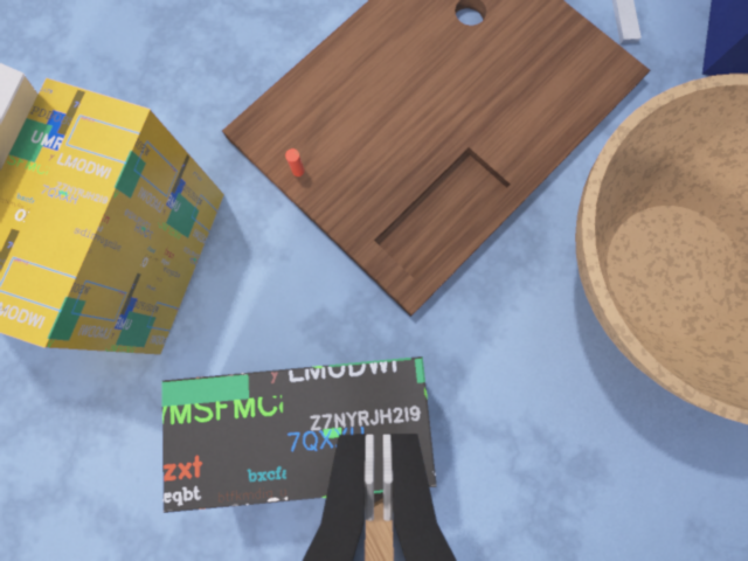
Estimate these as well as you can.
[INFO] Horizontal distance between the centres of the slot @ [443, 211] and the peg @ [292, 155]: 8 cm
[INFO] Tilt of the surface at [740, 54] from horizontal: 90°
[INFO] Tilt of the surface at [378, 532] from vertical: 90°
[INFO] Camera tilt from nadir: 10°
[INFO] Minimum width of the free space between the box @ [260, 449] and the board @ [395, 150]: 2 cm
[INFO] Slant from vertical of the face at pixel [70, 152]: 90°
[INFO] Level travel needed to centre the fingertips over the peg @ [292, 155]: 13 cm
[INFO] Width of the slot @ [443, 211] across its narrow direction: 3 cm
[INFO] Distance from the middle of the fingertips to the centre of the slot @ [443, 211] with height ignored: 10 cm
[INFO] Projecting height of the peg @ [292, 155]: 2 cm
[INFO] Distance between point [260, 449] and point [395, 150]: 16 cm
